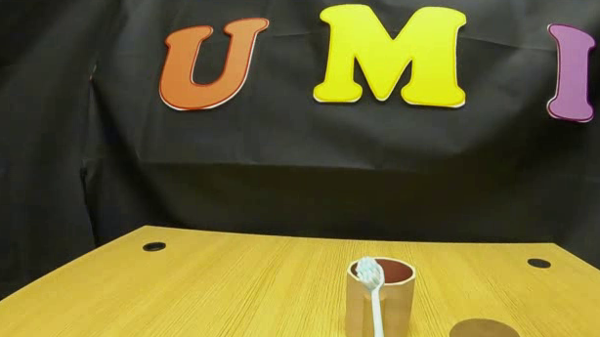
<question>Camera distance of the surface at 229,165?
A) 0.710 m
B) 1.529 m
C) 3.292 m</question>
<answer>A)</answer>
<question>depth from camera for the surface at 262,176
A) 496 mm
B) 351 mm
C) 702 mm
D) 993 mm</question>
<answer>C)</answer>
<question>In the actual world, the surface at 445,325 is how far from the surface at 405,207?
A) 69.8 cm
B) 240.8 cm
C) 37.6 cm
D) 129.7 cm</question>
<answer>C)</answer>
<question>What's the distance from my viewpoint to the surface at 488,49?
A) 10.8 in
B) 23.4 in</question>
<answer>B)</answer>
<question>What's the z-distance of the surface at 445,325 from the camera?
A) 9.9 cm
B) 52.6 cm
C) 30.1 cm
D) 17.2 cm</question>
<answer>C)</answer>
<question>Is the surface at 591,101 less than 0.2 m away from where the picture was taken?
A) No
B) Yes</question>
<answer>A)</answer>
